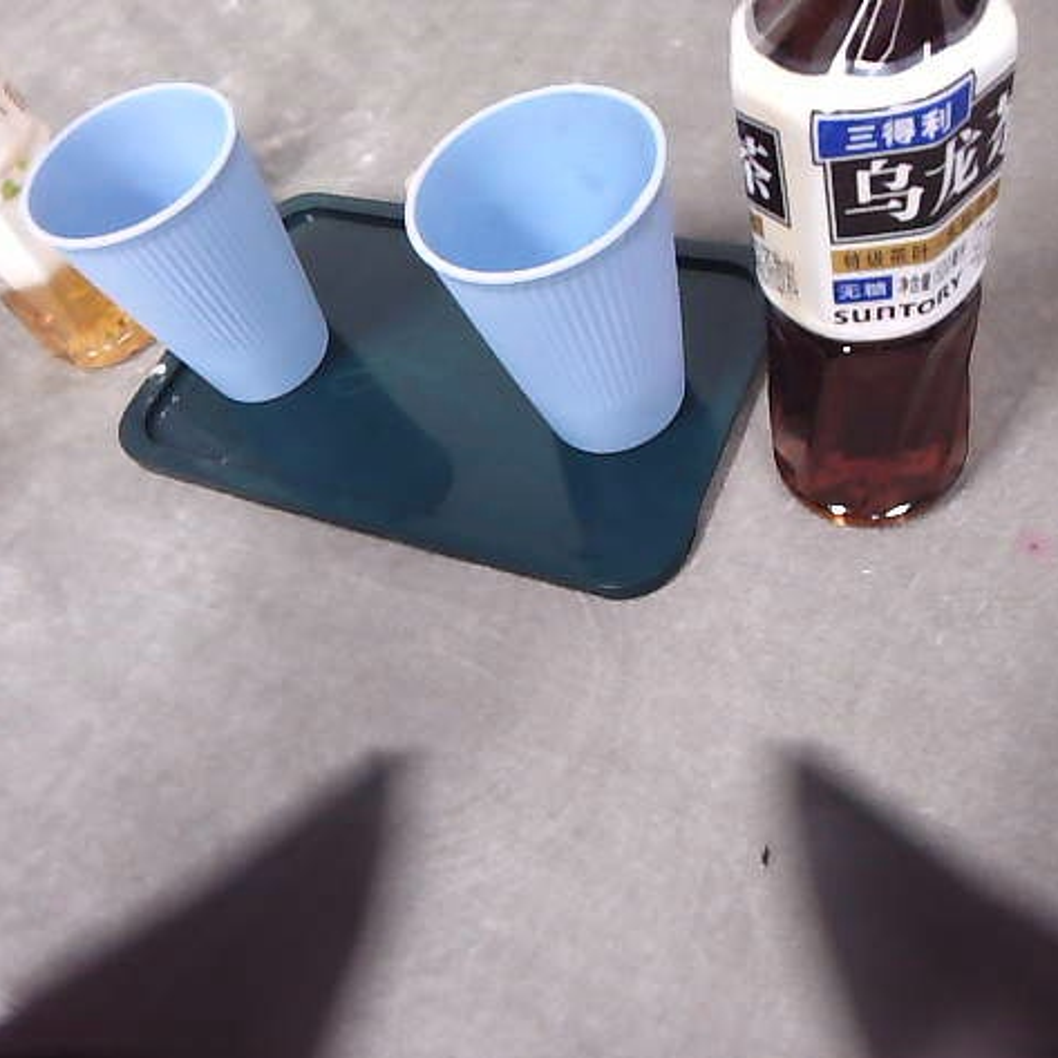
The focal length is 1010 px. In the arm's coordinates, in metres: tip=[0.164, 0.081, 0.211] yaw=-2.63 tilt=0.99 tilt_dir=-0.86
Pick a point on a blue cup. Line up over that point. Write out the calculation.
Blue cup: at (148, 191)
Going straight down, the gripper lands at: (788, 1024)
Offset right in the image ≈ -0.210 m
Offset up in the image ≈ 0.294 m
Image right, in the arm's axes = (cos(yaw), sin(yaw)) = (cos(-2.63), sin(-2.63)) = (-0.872, -0.490)
Image up, in the arm's axes = (-sin(yaw), cos(yaw)) = (0.490, -0.872)
Move = offset right × image right + offset up × image up = -0.210 × (-0.872, -0.490) + 0.294 × (0.490, -0.872) = (0.327, -0.153) m
New position = tip + move = (0.164, 0.081) + (0.327, -0.153) = (0.491, -0.072) m
Length of the move = √(0.327² + (-0.153)²) = 0.361 m
Lined up to begin with (within 0.02 m)? 0.361 ≥ 0.02, so no
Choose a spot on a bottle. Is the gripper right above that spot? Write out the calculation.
Bottle: at (873, 101)
Going straight down, the gripper lands at: (788, 1024)
Offset right in the image ≈ 0.054 m
Offset up in the image ≈ 0.146 m
Image right, in the arm's axes = (cos(yaw), sin(yaw)) = (cos(-2.63), sin(-2.63)) = (-0.872, -0.490)
Image up, in the arm's axes = (-sin(yaw), cos(yaw)) = (0.490, -0.872)
Move = offset right × image right + offset up × image up = 0.054 × (-0.872, -0.490) + 0.146 × (0.490, -0.872) = (0.024, -0.154) m
New position = tip + move = (0.164, 0.081) + (0.024, -0.154) = (0.188, -0.073) m
Length of the move = √(0.024² + (-0.154)²) = 0.156 m
Lined up (within 0.02 m)? 0.156 ≥ 0.02, so no
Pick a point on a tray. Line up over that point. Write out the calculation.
Tray: at (412, 441)
Going straight down, the gripper lands at: (788, 1024)
Offset right in the image ≈ -0.126 m
Offset up in the image ≈ 0.216 m
Image right, in the arm's axes = (cos(yaw), sin(yaw)) = (cos(-2.63), sin(-2.63)) = (-0.872, -0.490)
Image up, in the arm's axes = (-sin(yaw), cos(yaw)) = (0.490, -0.872)
Move = offset right × image right + offset up × image up = -0.126 × (-0.872, -0.490) + 0.216 × (0.490, -0.872) = (0.216, -0.127) m
New position = tip + move = (0.164, 0.081) + (0.216, -0.127) = (0.380, -0.046) m
Length of the move = √(0.216² + (-0.127)²) = 0.251 m
Lined up to begin with (within 0.02 m)? 0.251 ≥ 0.02, so no
